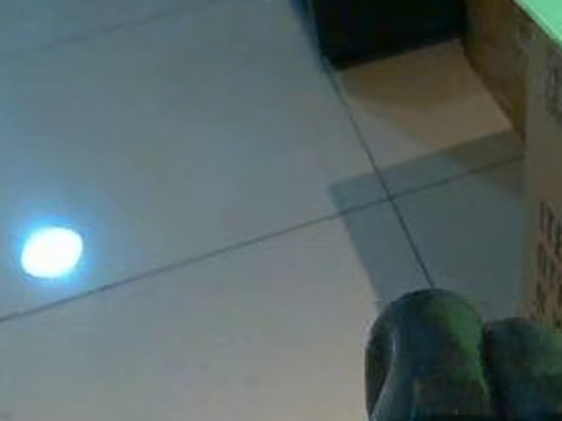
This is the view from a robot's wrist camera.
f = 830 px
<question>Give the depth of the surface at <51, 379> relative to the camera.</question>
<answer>93.6 cm</answer>
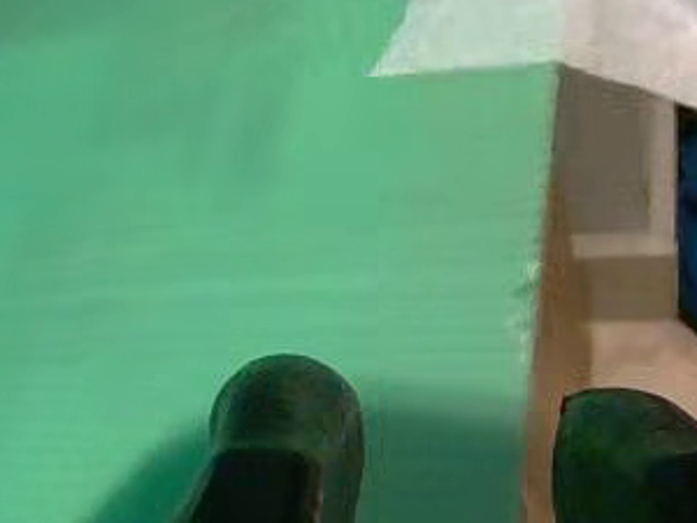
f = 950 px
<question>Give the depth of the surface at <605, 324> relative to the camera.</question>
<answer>81.9 cm</answer>
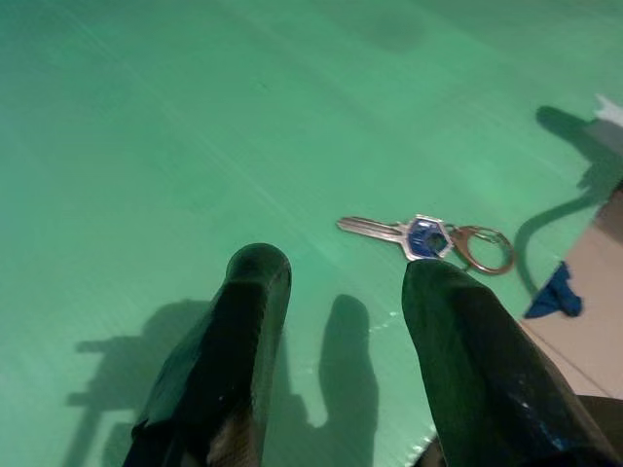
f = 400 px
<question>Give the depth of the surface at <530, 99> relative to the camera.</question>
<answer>24.7 cm</answer>
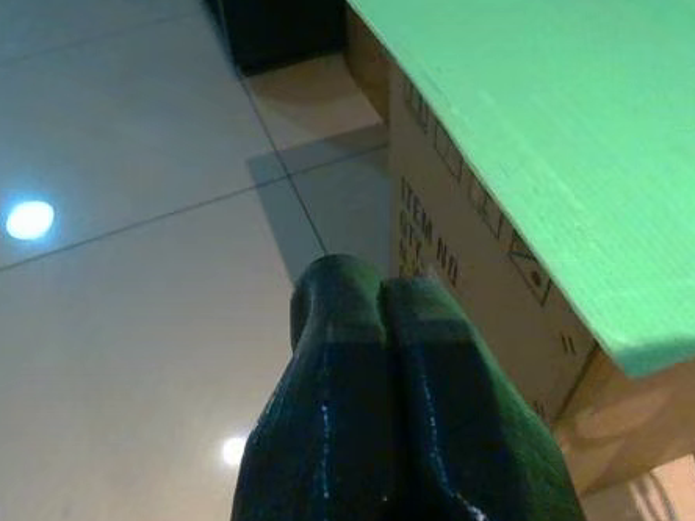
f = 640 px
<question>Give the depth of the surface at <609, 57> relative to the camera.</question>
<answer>29.6 cm</answer>
